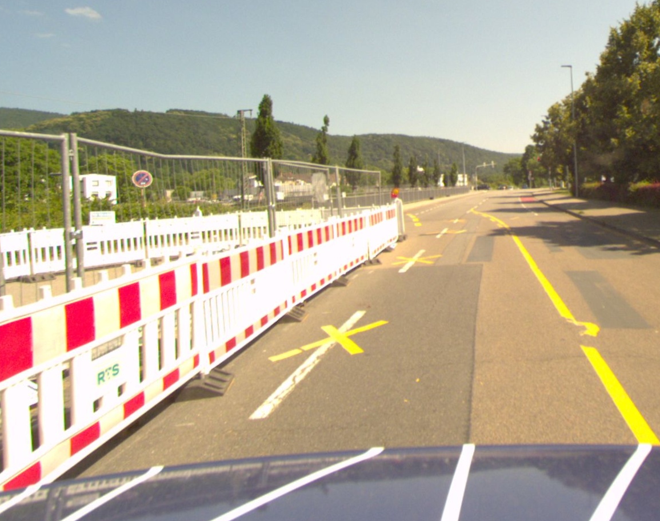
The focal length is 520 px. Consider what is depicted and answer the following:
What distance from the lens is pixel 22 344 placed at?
10.2ft

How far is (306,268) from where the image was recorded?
24.4 feet

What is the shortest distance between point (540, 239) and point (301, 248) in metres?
9.09

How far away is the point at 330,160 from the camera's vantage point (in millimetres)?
31942

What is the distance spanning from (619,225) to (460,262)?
25.7ft

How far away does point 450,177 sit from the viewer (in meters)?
68.2

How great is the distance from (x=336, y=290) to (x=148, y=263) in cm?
726

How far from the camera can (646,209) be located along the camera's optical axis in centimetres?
1923

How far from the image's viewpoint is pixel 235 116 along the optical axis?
50.3 meters

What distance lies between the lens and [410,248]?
13.9 m

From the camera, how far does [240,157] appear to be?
50.6m

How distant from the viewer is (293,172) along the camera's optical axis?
8207 mm

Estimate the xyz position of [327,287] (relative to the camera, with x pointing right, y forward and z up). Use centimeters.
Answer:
(4, 829, -39)

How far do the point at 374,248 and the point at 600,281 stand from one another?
483 cm

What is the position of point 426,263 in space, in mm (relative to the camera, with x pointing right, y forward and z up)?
(2084, 11041, -85)

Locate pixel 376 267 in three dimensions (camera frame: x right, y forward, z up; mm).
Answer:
(1011, 10780, -137)

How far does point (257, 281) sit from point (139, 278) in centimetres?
781

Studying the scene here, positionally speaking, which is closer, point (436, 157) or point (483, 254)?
point (483, 254)

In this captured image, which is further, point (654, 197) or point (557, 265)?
point (654, 197)

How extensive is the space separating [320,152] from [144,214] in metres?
14.3

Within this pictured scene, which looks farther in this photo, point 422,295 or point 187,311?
point 422,295

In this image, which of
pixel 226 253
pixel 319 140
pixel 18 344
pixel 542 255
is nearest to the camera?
pixel 18 344

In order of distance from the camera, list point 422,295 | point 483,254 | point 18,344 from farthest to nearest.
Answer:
point 483,254 > point 422,295 > point 18,344
